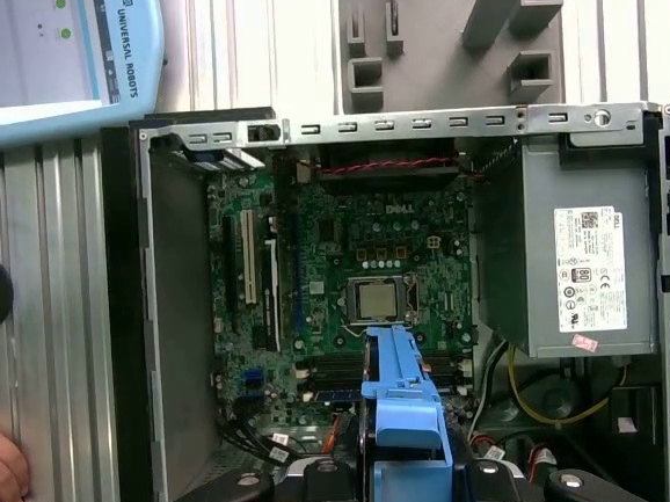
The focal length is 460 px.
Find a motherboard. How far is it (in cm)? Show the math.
Pixel: (315, 267)
Endpoints: (214, 300), (471, 291)
Span in pixels = sqrt((471 - 214)^2 + (300 - 291)^2) = 257 px
Real span: about 24.2 cm
Distance = focal length * real span / span in pixels = 460 * 24.2 / 257 = 43.3 cm
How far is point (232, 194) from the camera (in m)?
0.430
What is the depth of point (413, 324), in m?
0.427
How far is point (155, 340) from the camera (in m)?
0.282
